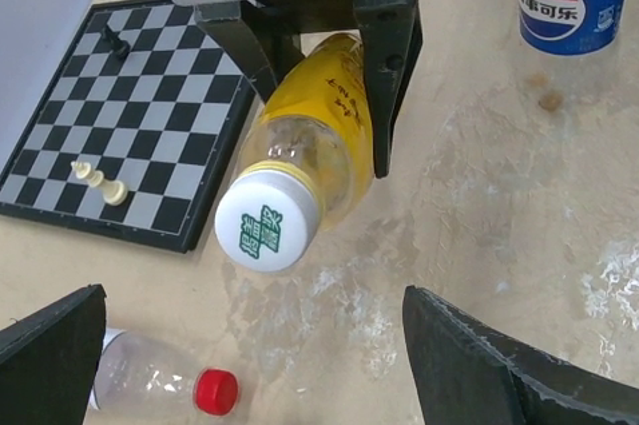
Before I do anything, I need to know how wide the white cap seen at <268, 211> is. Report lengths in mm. 29
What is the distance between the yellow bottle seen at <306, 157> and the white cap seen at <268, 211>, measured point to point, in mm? 33
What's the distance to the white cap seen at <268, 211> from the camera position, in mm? 154
